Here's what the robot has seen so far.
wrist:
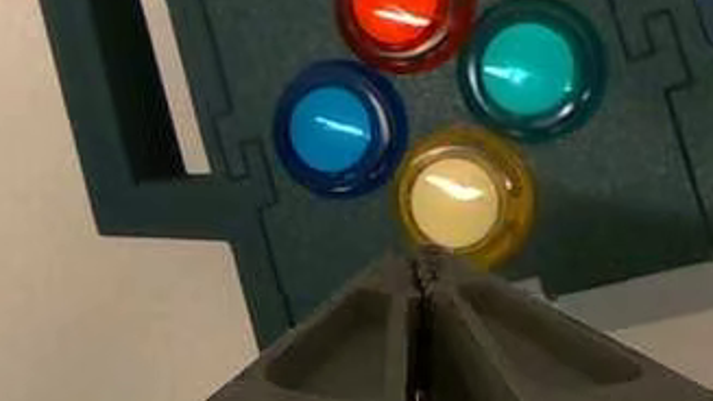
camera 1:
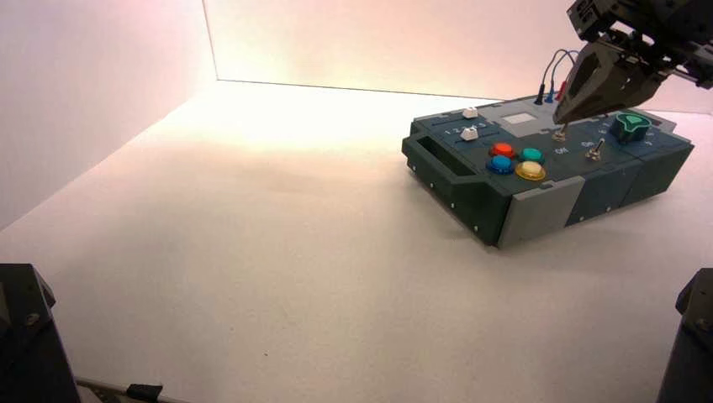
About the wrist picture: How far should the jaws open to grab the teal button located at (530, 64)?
Looks like 30 mm.
